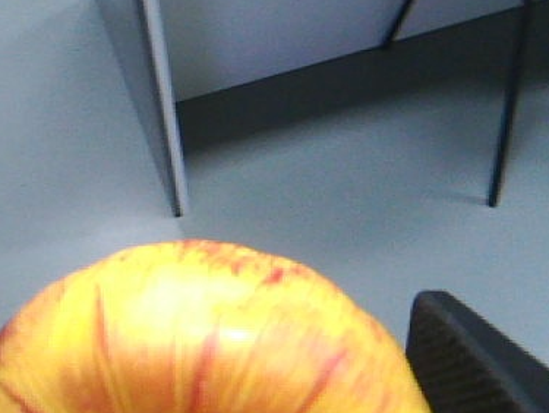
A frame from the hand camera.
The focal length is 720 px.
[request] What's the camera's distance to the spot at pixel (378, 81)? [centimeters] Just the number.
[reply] 173.9
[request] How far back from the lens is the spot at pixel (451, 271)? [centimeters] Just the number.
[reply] 145.9
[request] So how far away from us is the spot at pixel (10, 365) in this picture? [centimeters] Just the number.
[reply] 9.5
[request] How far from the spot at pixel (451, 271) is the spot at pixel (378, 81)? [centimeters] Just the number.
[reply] 51.7
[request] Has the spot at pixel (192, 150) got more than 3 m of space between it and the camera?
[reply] no
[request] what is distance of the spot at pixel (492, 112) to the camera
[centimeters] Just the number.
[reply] 168.6
